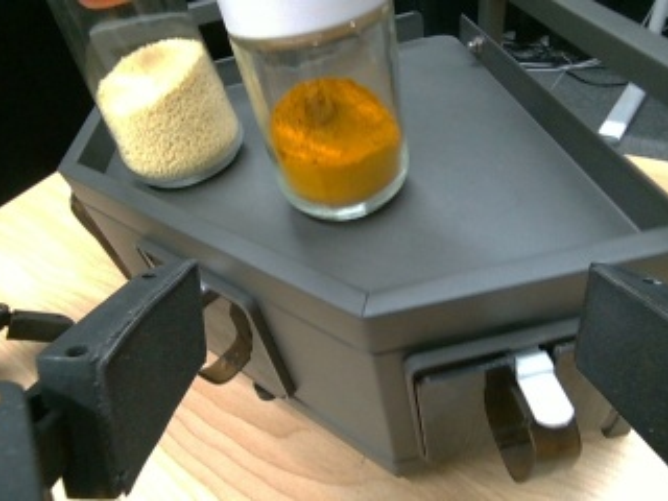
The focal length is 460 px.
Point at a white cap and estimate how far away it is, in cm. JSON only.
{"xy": [274, 24], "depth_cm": 15.5}
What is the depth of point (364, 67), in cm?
17.1
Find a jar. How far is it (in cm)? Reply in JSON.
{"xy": [134, 40], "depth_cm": 20.5}
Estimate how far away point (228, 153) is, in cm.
25.2
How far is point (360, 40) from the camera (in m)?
0.16
